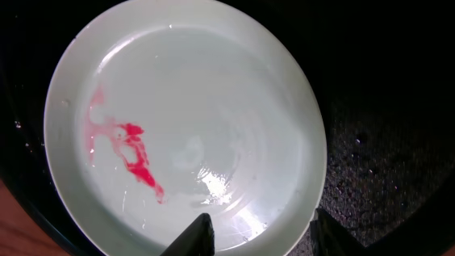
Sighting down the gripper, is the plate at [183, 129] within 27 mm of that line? No
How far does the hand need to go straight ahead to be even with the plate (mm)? 83 mm
